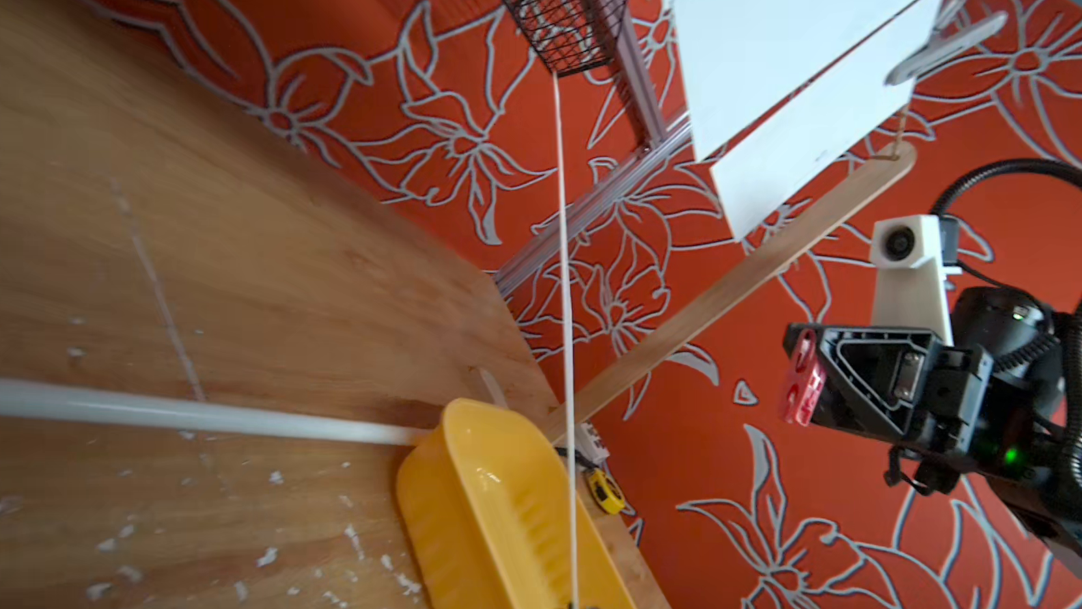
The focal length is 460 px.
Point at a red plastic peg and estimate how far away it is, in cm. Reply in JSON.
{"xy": [802, 387], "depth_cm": 29.1}
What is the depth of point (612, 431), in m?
0.81
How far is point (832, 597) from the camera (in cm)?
65.0
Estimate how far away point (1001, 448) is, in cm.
30.6
